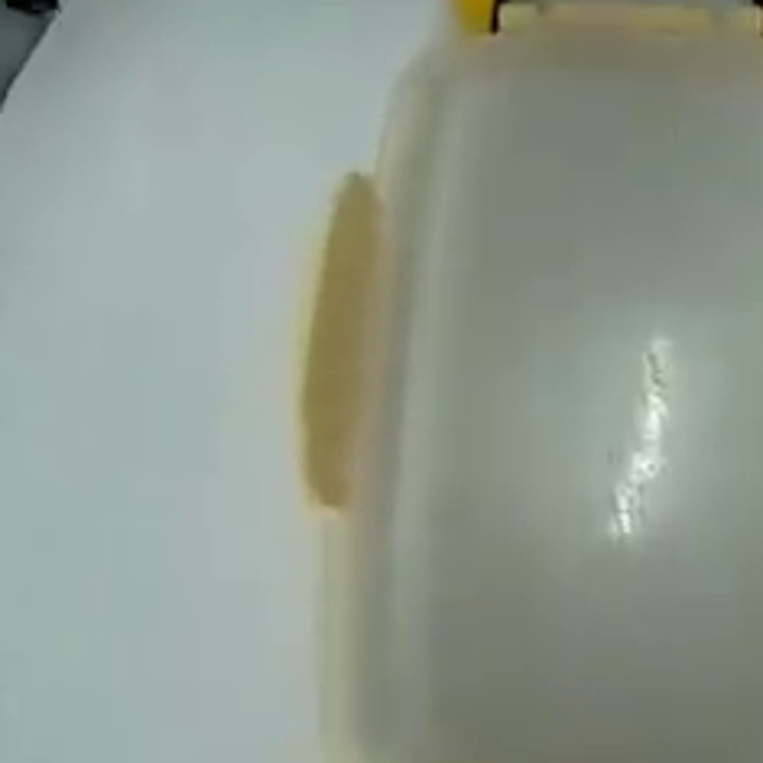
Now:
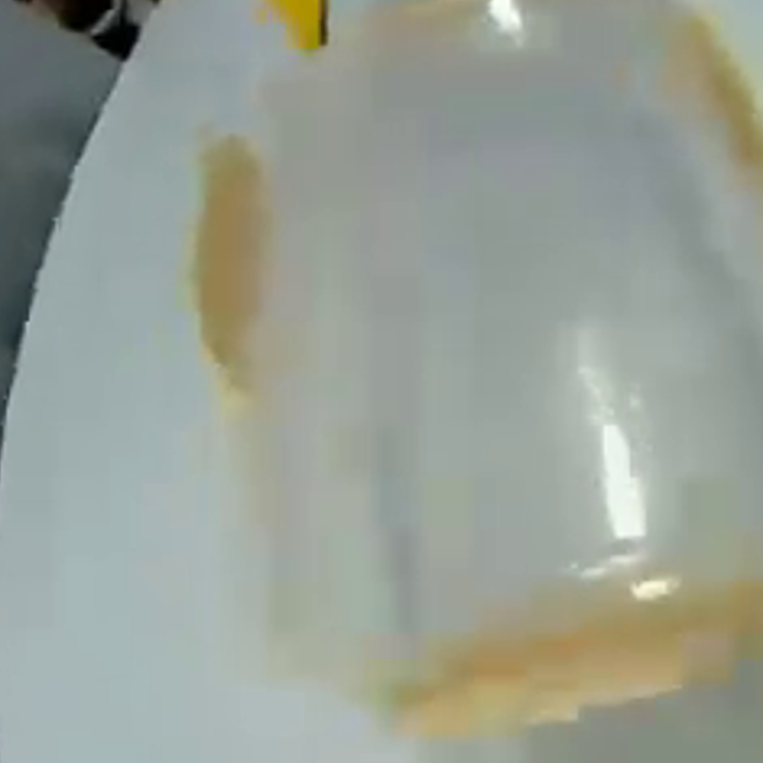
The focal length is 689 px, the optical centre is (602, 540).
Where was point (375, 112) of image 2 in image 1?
out of view
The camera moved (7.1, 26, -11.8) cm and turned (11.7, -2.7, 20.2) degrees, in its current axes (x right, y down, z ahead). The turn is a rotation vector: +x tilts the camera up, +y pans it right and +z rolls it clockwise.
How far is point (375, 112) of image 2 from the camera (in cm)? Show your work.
Same point in image 1: out of view, so can't triangulate
Estimated depth ≈ 23.2 cm
